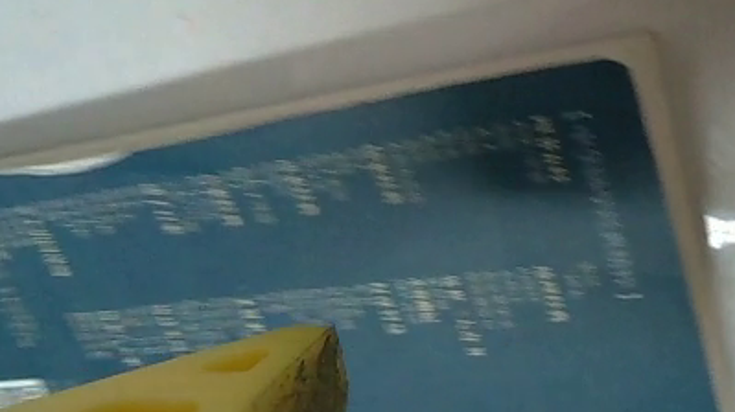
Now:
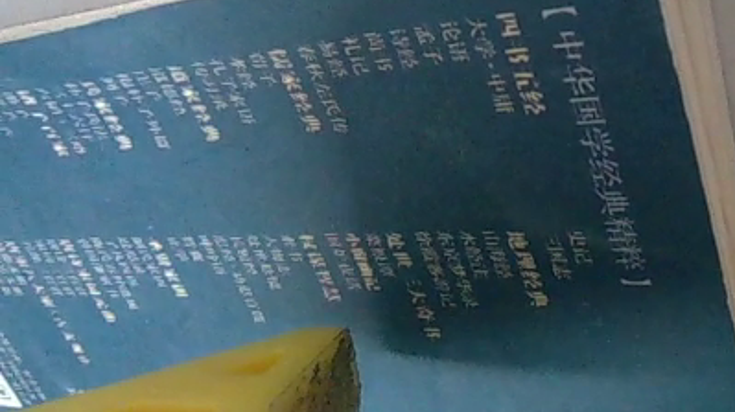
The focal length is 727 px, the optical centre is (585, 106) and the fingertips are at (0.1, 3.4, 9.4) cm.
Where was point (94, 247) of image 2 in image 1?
[190, 308]
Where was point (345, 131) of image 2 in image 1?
[420, 202]
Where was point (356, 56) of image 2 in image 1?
[431, 148]
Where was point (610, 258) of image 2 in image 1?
[612, 280]
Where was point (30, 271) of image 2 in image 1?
[125, 335]
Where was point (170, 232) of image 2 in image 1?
[261, 290]
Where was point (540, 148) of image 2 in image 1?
[562, 206]
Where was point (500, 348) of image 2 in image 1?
[529, 358]
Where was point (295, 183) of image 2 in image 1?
[375, 243]
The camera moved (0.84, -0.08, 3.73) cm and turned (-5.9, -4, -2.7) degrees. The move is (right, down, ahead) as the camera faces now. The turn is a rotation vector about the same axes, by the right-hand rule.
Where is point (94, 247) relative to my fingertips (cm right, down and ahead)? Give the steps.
Same point in image 1: (190, 308)
Lens distortion: small
Without the rotation = (190, 308) rotated by (5.9, 4, 2.7) degrees = (254, 207)
Disparity in x = 254 − 94 = 160 px
Pixels from centre = 254 − 585 = -331 px
Depth = (focal length × move right − pixels from centre × move ahead) / disparity = (727 × 0.84 − (-331) × 3.73) / 160 = (610.68 − (-1234.63)) / 160 = 1845.31 / 160 = 11.5 cm
Right of the camera ≈ -7.9 cm
Down from the camera ≈ 2.3 cm
Offset = (right, down, depth) − fingertips = (-7.9, 2.3, 11.5) − (0.1, 3.4, 9.4) = (-8.0, -1.1, 2.1) cm
Between the fingers? no
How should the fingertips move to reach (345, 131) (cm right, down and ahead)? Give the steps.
Same point in image 1: (420, 202)
Lens distortion: small
Without the rotation = (420, 202) rotated by (5.9, 4, 2.7) degrees = (471, 119)
Disparity in x = 471 − 345 = 126 px
Pixels from centre = 471 − 585 = -114 px
Depth = (focal length × move right − pixels from centre × move ahead) / disparity = (727 × 0.84 − (-114) × 3.73) / 126 = (610.68 − (-425.22)) / 126 = 1035.9 / 126 = 8.2 cm
Right of the camera = (x − centre x) × depth / focal length = (345 − 585) × 8.2 / 727 = -2.7 cm
Down from the camera = (y − centre y) × depth / focal length = (131 − 106) × 8.2 / 727 = 0.3 cm
Offset = (right, down, depth) − fingertips = (-2.7, 0.3, 8.2) − (0.1, 3.4, 9.4) = (-2.8, -3.1, -1.2) cm
Between the fingers? no
